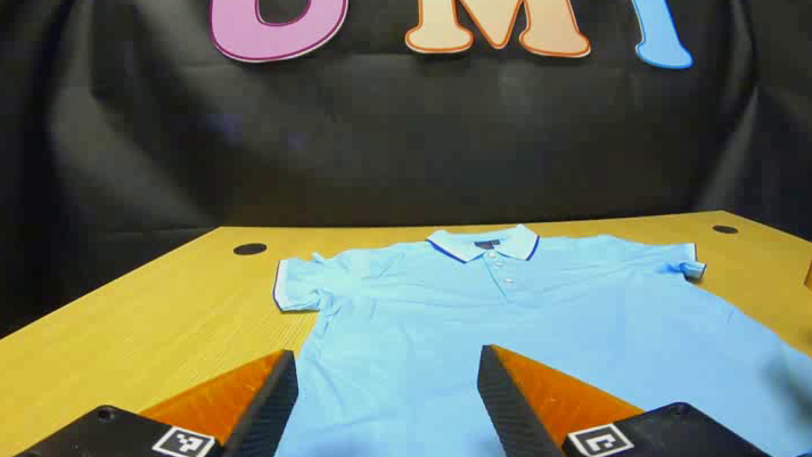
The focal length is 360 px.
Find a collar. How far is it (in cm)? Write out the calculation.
Pixel: (517, 239)
Edges: (432, 244), (538, 242)
Size in the image = √((538 − 432)² + (244 − 242)²) = 106 px
Physical size ≈ 15.1 cm
Depth = focal length × physical size / size in the image = 360 × 15.1 / 106 = 51.3 cm
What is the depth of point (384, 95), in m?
0.578
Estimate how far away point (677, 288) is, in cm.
27.2
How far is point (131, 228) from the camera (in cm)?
62.8
